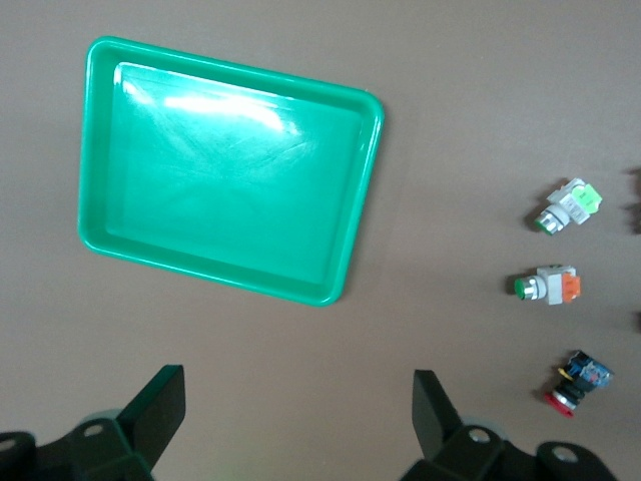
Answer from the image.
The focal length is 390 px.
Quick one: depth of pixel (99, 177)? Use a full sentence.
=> Pixel (99, 177) is at a depth of 475 mm.
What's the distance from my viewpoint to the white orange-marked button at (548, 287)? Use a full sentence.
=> The camera is separated from the white orange-marked button at (548, 287) by 443 mm.
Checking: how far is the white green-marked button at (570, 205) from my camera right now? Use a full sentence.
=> Judging by eye, the white green-marked button at (570, 205) is 419 mm from the camera.
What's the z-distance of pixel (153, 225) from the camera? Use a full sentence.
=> Pixel (153, 225) lies at roughly 494 mm from the camera.
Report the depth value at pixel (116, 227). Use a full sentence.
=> The camera sees pixel (116, 227) at a depth of 500 mm.
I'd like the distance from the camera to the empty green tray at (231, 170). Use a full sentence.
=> In camera coordinates, the empty green tray at (231, 170) has a depth of 468 mm.
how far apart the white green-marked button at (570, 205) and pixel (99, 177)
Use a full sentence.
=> The straight-line distance between the white green-marked button at (570, 205) and pixel (99, 177) is 549 mm.
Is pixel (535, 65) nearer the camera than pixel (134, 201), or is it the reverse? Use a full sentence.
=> Comparing pixel (535, 65) with pixel (134, 201), the nearer to the camera is pixel (535, 65).
